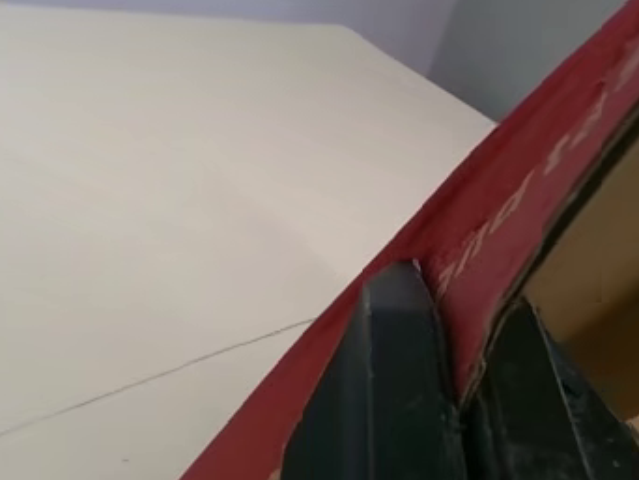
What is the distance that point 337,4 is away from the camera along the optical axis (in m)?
0.867

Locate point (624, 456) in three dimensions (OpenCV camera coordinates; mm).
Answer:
(27, 19, 63)

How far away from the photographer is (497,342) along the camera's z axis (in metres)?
0.070

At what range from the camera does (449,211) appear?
92mm

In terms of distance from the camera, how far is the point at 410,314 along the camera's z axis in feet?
0.242

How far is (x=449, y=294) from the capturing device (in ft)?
0.254

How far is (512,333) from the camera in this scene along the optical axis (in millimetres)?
71

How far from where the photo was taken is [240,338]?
0.338m

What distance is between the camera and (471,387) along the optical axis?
6.7 cm

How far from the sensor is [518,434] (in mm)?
62
